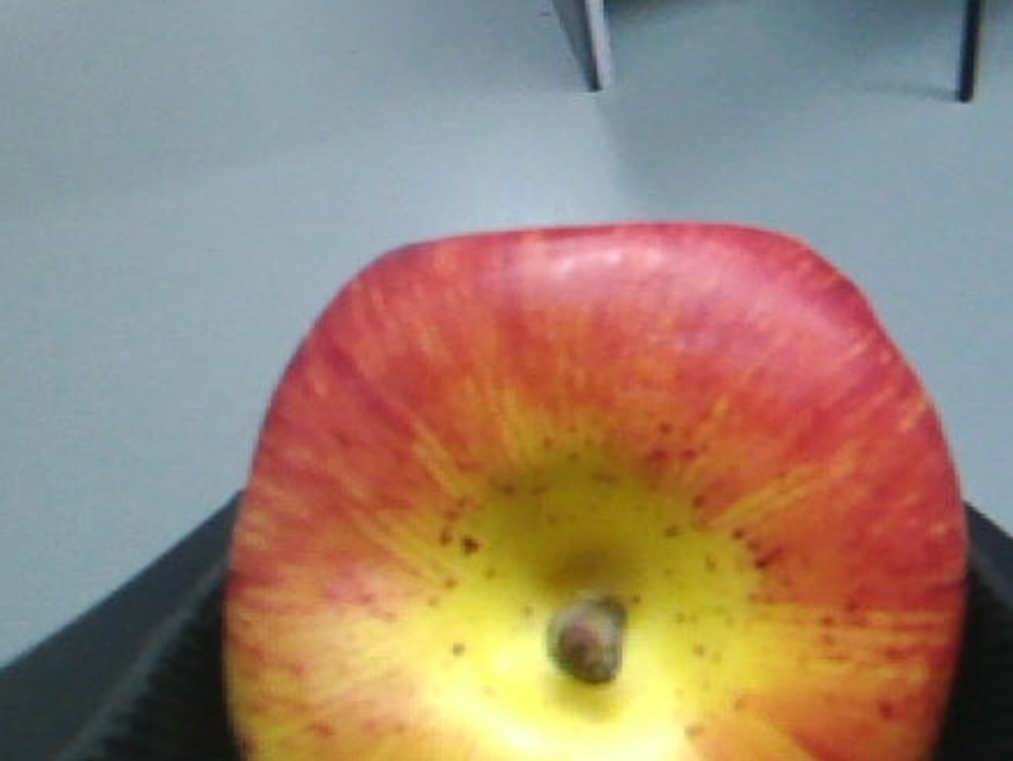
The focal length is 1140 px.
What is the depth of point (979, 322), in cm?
130.1
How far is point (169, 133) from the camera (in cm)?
158.0
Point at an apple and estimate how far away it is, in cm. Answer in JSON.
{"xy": [597, 584], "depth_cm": 10.9}
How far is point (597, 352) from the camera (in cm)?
10.9
